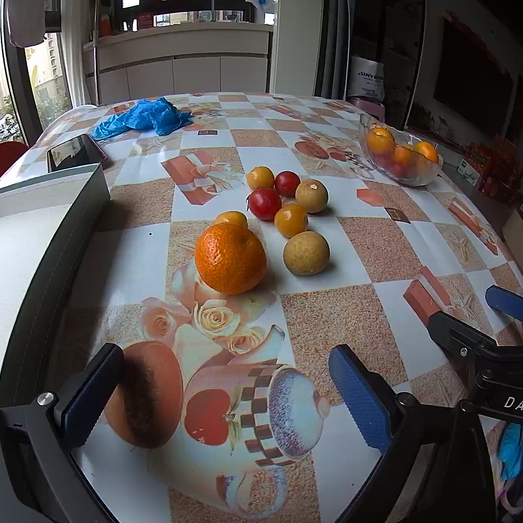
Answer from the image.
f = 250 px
Based on this photo, what's the distance between the phone at <81, 149> and the mandarin at <229, 255>?
The actual distance between the phone at <81, 149> and the mandarin at <229, 255> is close to 29.1 centimeters.
Any idea how wide the mandarin at <229, 255> is?
From the image, the width of the mandarin at <229, 255> is estimated at 3.4 centimeters.
Estimate depth: the mandarin at <229, 255>.
From where the picture was taken, the mandarin at <229, 255> is about 11.4 centimeters away.
